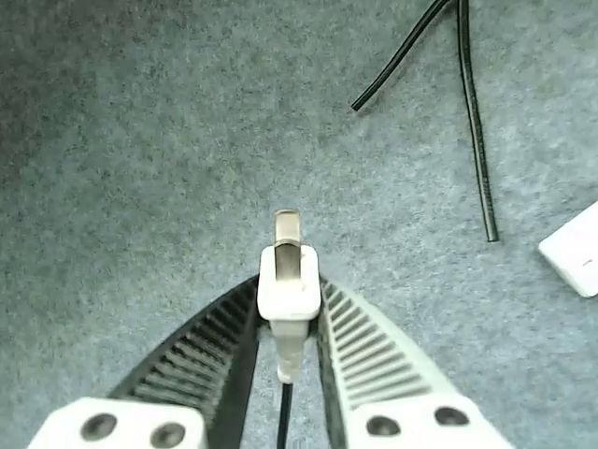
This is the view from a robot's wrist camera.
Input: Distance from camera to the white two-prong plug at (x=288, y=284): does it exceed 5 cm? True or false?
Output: True.
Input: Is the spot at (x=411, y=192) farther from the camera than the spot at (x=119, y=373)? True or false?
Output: False.
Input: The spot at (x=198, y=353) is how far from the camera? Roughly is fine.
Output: 9 cm.
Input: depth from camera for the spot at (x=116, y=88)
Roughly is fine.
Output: 26 cm.
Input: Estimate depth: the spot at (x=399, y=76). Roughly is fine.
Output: 22 cm.
